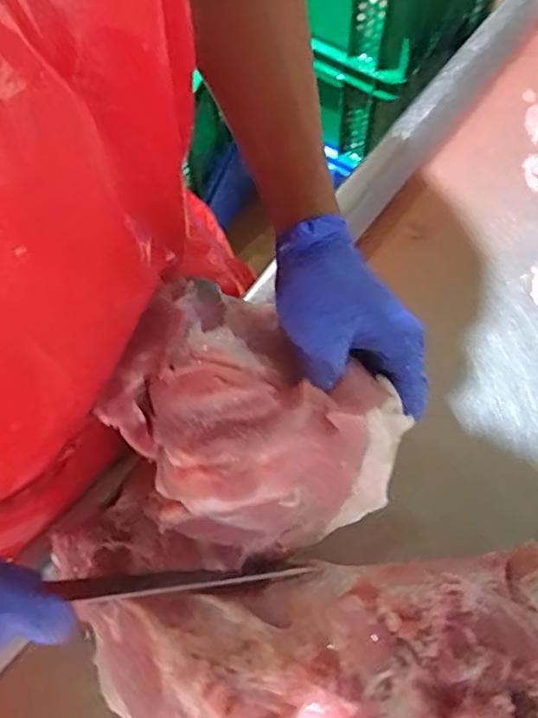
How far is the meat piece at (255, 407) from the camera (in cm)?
34.8
